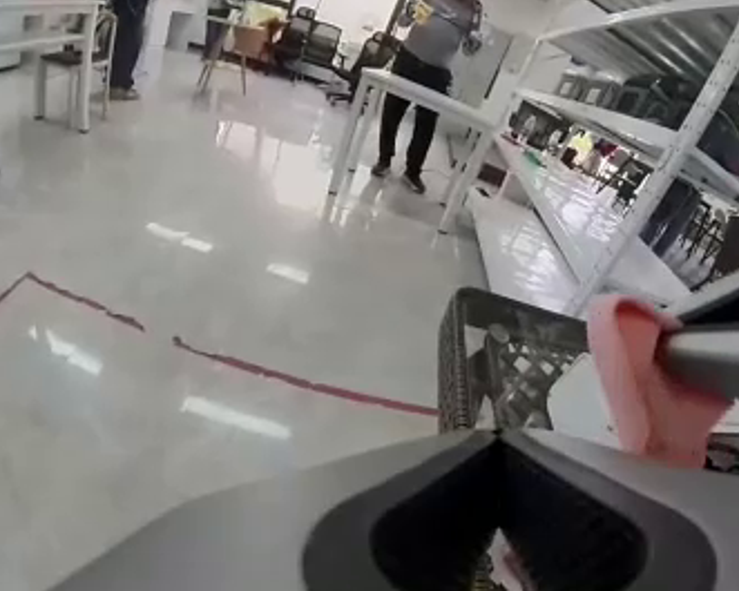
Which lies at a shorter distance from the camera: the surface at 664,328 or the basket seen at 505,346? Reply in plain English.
Comparing how far the surface at 664,328 and the basket seen at 505,346 are from the camera, the nearer is the surface at 664,328.
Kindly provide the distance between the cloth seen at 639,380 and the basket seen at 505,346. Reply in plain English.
The distance separating the cloth seen at 639,380 and the basket seen at 505,346 is roughly 0.300 m.
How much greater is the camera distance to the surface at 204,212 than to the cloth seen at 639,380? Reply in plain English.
Behind the cloth seen at 639,380, at a greater camera distance, sits the surface at 204,212, by 1.509 m.
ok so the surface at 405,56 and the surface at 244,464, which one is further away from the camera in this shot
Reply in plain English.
Checking the surface at 405,56 against the surface at 244,464, the farther from the camera turns out to be the surface at 405,56.
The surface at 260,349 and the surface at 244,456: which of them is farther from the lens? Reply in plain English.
Between the surface at 260,349 and the surface at 244,456, the one lying at greater depth is the surface at 260,349.
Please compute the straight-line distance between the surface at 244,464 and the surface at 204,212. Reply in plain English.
Measured in 3D, the distance from the surface at 244,464 to the surface at 204,212 is 1.202 m.
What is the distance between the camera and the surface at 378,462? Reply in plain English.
From the lens, the surface at 378,462 is about 0.085 m away.
